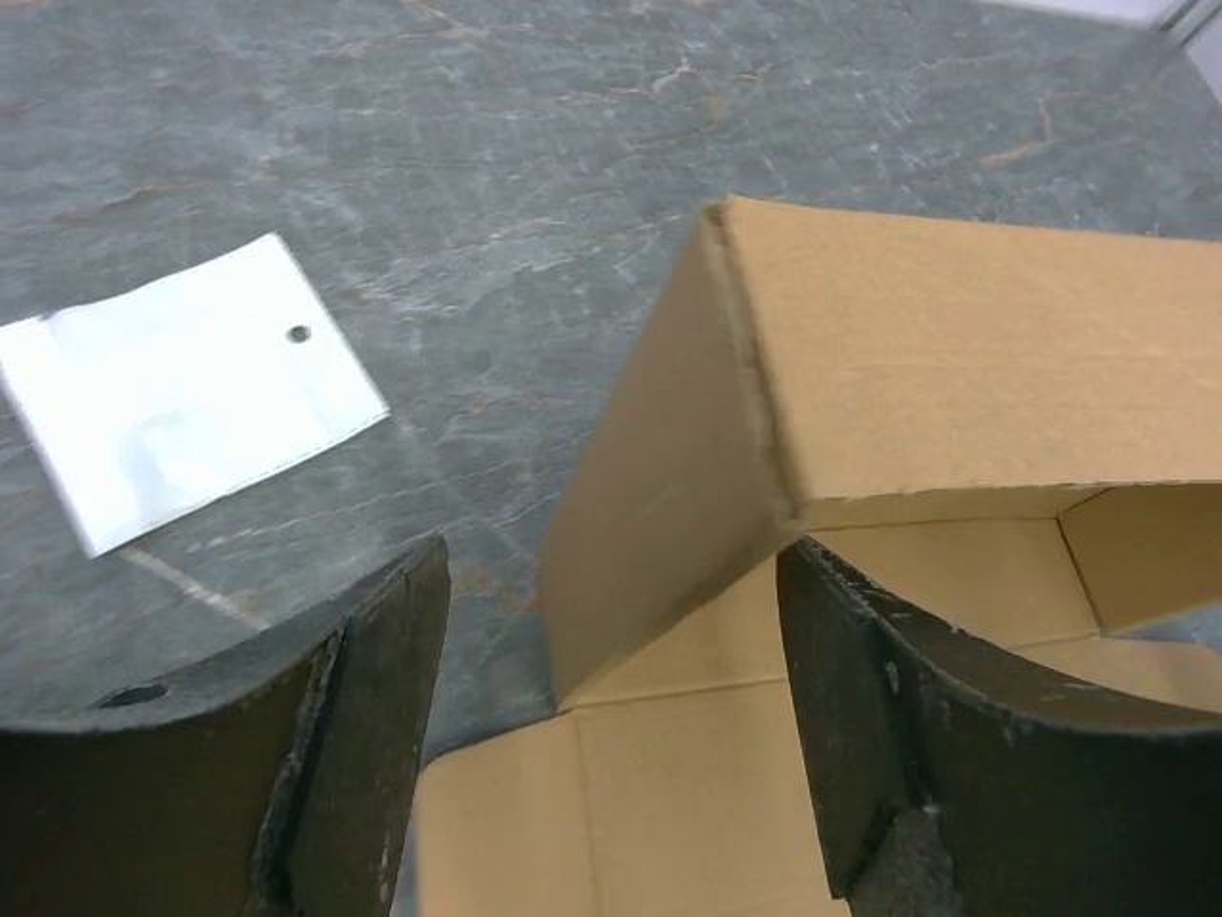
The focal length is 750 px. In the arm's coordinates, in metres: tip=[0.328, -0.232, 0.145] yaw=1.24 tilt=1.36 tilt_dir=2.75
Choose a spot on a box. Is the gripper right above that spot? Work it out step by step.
Box: at (969, 402)
Going straight down, the gripper lands at: (513, 687)
Error right in the image ≈ 0.048 m
Error up in the image ≈ 0.013 m
Image right, in the arm's axes = (cos(yaw), sin(yaw)) = (cos(1.24), sin(1.24)) = (0.325, 0.946)
Image up, in the arm's axes = (-sin(yaw), cos(yaw)) = (-0.946, 0.325)
Move = error right × image right + error up × image up = 0.048 × (0.325, 0.946) + 0.013 × (-0.946, 0.325) = (0.003, 0.050) m
Target = tip + move = (0.328, -0.232) + (0.003, 0.050) = (0.331, -0.182) m
Distance to move = √(0.003² + 0.050²) = 0.050 m
Lined up (within 0.02 m)? 0.050 ≥ 0.02, so no
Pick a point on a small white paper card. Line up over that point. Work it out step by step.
Small white paper card: at (163, 396)
Going straight down, the gripper lands at: (513, 687)
Error right in the image ≈ -0.133 m
Error up in the image ≈ 0.095 m
Image right, in the arm's axes = (cos(yaw), sin(yaw)) = (cos(1.24), sin(1.24)) = (0.325, 0.946)
Image up, in the arm's axes = (-sin(yaw), cos(yaw)) = (-0.946, 0.325)
Move = error right × image right + error up × image up = -0.133 × (0.325, 0.946) + 0.095 × (-0.946, 0.325) = (-0.133, -0.095) m
Target = tip + move = (0.328, -0.232) + (-0.133, -0.095) = (0.195, -0.327) m
Distance to move = √((-0.133)² + (-0.095)²) = 0.163 m
Lined up before the move (within 0.02 m)? 0.163 ≥ 0.02, so no
